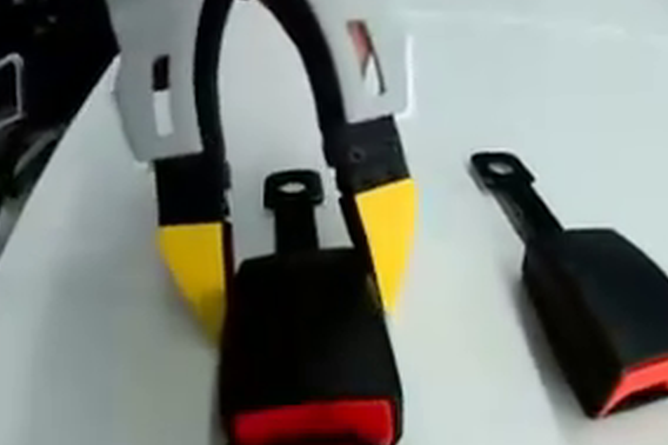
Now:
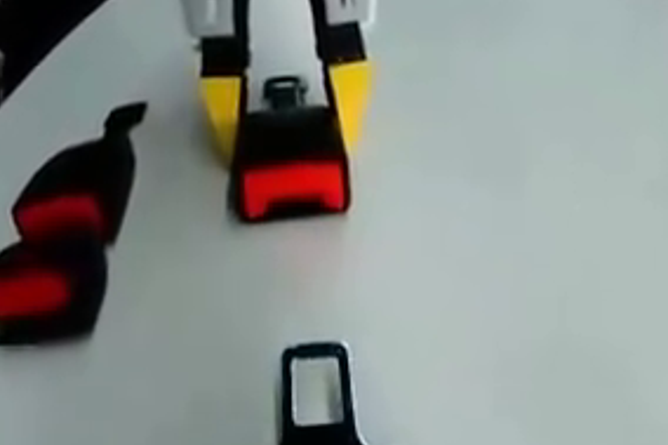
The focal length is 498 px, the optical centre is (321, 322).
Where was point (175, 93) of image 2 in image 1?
hidden
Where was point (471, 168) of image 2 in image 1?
out of view
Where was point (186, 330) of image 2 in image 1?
out of view
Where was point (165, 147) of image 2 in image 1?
hidden
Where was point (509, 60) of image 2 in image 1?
out of view
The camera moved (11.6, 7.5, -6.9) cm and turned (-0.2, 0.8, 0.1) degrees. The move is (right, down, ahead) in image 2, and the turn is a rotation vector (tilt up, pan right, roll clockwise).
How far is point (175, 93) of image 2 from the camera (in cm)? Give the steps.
In image 1: hidden, so can't triangulate
Depth by eye ≈ 32.9 cm
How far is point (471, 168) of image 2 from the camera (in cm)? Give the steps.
In image 1: out of view, so can't triangulate
Depth by eye ≈ 24.2 cm
